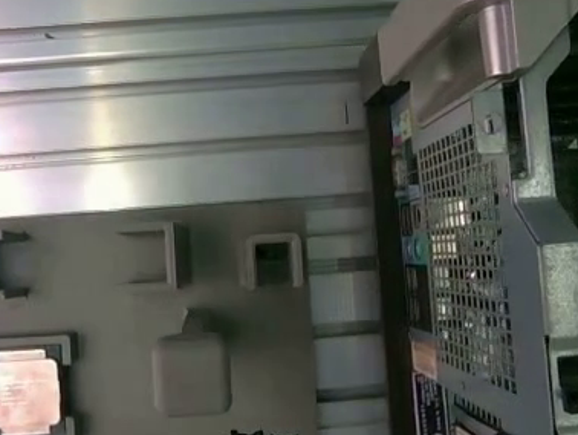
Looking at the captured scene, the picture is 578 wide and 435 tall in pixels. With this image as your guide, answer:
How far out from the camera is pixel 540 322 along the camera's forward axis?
0.220 m

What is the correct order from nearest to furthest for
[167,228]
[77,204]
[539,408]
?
1. [539,408]
2. [167,228]
3. [77,204]

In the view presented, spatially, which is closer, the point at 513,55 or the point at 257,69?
the point at 513,55

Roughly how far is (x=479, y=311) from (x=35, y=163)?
267mm

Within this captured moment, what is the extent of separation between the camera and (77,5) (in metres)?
0.371

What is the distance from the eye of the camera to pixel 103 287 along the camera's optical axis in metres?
0.356

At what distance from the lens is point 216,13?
38.1 cm

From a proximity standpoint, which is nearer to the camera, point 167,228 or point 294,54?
point 167,228

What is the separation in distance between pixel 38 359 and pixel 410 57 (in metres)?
0.259

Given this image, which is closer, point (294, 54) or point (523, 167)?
point (523, 167)

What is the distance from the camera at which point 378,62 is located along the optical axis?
1.113 ft

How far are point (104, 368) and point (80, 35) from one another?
206mm

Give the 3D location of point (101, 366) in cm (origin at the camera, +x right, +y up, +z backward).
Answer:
(-11.3, -9.0, -35.3)

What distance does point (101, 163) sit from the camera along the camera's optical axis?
0.366m

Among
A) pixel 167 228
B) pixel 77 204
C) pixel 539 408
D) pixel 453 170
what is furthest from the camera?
pixel 77 204

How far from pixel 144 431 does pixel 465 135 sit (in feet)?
0.805

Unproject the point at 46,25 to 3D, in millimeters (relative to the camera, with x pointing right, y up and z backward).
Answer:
(-152, 121, -368)

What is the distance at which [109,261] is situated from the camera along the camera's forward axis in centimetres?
35.7

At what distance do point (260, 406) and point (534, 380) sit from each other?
0.183m

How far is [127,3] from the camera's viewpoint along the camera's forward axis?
37.5 centimetres

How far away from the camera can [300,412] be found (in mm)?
367

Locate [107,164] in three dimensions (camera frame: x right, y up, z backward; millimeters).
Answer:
(-112, 33, -366)

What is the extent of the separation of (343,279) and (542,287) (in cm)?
17.2
